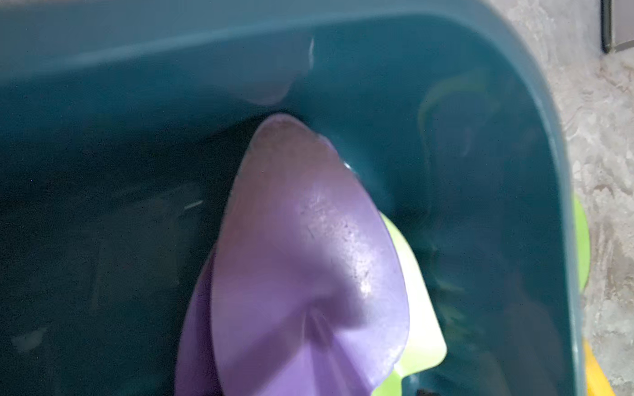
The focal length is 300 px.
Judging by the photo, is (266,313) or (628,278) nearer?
(266,313)

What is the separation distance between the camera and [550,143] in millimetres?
72

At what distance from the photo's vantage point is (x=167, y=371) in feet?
0.295

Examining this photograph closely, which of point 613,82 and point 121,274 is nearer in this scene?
point 121,274

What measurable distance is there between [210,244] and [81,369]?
0.045m

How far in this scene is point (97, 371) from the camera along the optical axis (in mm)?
81

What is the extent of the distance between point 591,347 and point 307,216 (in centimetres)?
31.5

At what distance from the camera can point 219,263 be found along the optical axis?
0.080m

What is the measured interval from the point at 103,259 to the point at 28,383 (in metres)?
0.034

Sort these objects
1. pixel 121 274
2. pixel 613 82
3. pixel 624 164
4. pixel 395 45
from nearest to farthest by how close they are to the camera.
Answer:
pixel 395 45
pixel 121 274
pixel 613 82
pixel 624 164

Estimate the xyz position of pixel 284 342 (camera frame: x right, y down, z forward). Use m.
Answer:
(-0.010, 0.039, 0.085)

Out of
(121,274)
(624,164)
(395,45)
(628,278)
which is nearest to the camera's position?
(395,45)

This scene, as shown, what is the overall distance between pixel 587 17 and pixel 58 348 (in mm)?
314

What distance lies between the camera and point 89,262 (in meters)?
0.081

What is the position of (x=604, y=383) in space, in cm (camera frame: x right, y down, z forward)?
(21.0, 12.8, 20.7)

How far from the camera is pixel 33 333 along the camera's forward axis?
0.246 ft

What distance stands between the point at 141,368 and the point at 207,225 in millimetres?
44

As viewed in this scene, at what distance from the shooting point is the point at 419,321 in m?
0.116

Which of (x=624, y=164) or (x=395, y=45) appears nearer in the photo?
(x=395, y=45)

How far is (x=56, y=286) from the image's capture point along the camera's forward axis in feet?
0.255

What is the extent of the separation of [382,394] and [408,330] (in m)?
0.033

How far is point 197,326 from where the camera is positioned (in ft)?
0.268

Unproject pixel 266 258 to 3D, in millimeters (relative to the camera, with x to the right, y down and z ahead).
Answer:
(-14, 16, 81)
